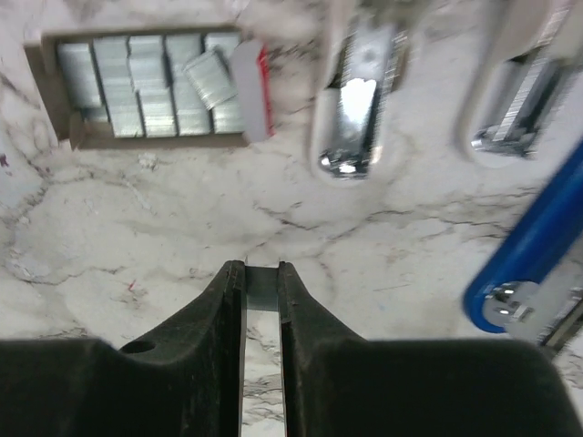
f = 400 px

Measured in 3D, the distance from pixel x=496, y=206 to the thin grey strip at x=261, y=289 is 0.109 meters.
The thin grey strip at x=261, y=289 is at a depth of 0.150 meters.
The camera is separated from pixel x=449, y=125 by 0.158 meters.
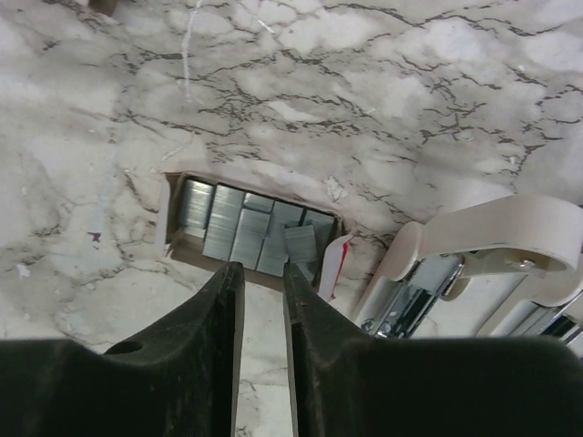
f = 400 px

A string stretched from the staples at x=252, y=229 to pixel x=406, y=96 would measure 0.083 meters.
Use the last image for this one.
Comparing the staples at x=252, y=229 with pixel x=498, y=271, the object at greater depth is the staples at x=252, y=229.
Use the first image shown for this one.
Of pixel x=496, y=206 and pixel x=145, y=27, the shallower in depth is pixel x=145, y=27.
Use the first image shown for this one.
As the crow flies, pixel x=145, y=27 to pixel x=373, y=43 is 0.080 meters.
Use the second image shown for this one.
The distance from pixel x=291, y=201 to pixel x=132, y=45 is 0.090 meters.
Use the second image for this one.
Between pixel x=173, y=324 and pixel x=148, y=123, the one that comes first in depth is pixel x=173, y=324.
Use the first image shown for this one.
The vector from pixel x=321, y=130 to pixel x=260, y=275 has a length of 0.059 meters.
